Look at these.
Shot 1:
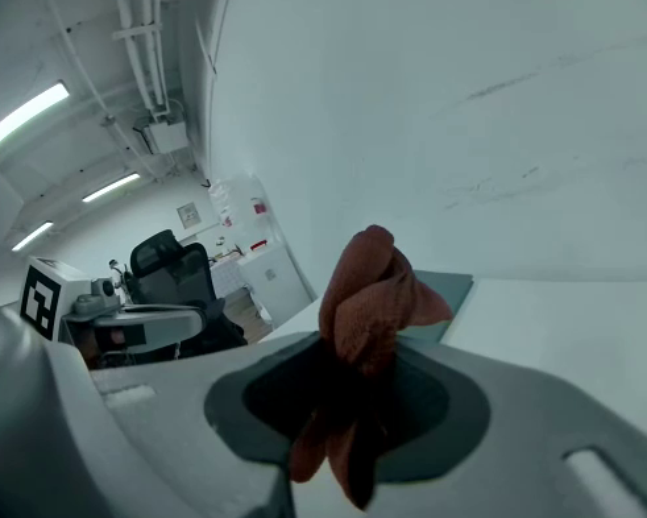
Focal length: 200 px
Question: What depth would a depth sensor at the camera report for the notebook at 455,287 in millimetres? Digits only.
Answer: 320

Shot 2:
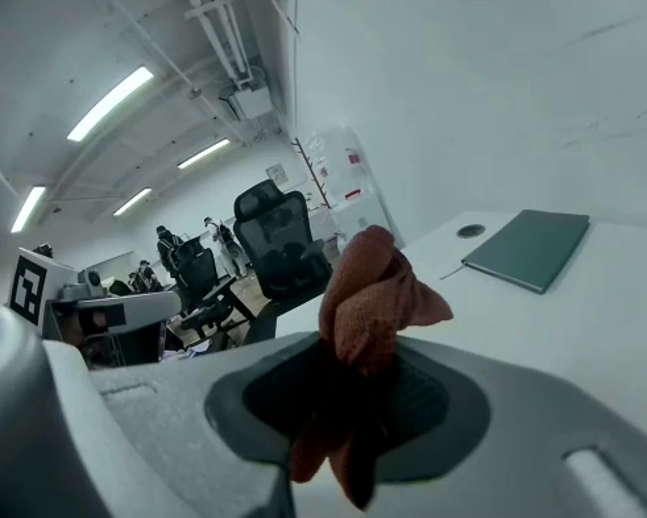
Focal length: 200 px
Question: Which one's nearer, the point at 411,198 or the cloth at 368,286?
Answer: cloth at 368,286

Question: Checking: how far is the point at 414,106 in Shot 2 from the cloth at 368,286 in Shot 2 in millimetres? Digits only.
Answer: 710

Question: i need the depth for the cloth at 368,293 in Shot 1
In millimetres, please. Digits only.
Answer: 97

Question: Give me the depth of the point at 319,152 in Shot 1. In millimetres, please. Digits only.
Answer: 559

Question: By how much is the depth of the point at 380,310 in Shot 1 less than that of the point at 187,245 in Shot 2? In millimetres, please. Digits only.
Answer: 1700

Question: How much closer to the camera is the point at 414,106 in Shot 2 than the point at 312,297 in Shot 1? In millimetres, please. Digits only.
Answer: 805

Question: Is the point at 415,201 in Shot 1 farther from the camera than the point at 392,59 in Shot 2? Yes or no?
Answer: no

